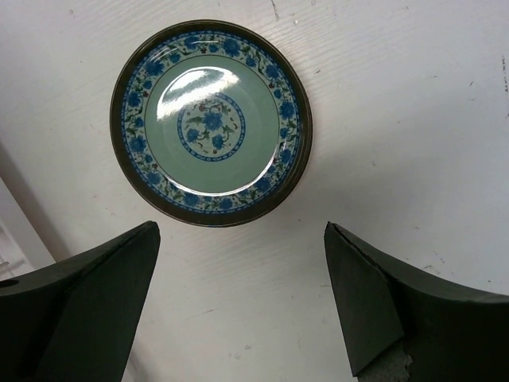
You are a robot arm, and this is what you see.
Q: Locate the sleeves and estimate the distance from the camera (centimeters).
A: I can't spot any sleeves.
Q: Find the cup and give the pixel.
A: I'd need a view that shows the cup, and this one doesn't.
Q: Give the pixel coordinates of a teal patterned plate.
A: column 211, row 119
